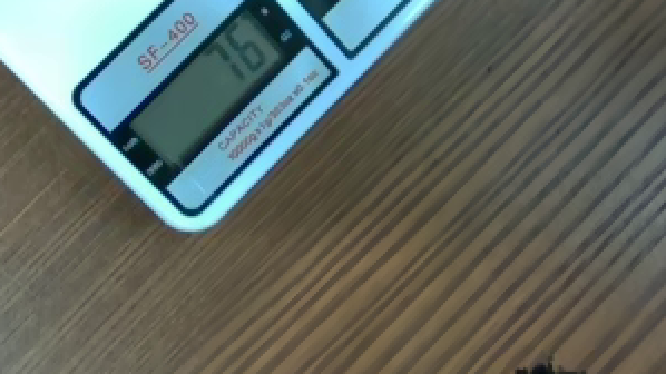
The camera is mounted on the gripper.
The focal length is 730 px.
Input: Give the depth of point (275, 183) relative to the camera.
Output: 25.1cm
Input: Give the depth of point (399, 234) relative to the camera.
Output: 26.7cm
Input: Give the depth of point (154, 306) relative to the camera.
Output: 24.2cm
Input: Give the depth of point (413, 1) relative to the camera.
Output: 24.3cm
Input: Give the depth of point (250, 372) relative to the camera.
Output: 25.5cm
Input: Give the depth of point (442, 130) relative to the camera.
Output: 26.9cm
